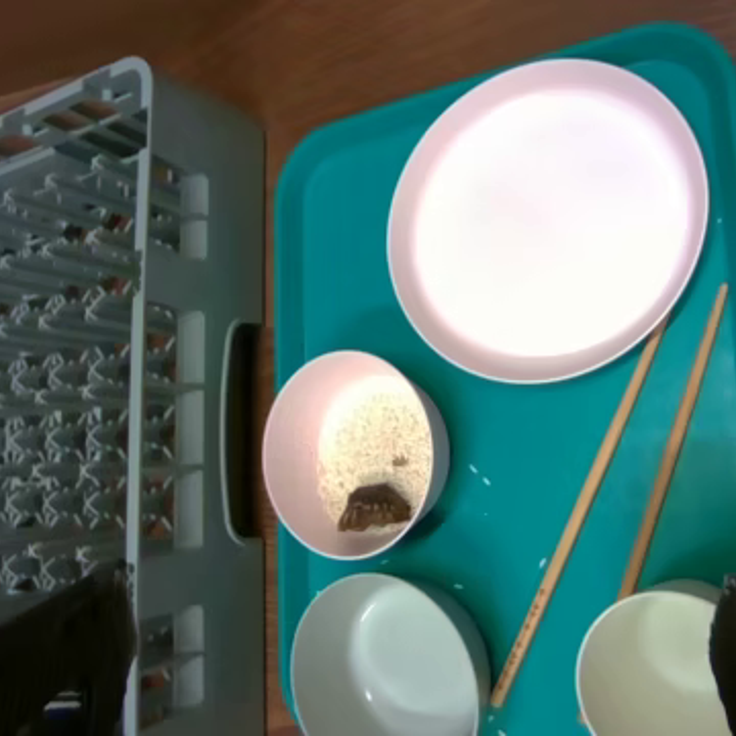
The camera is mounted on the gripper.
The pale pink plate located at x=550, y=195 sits 327 mm from the gripper's fingertips.
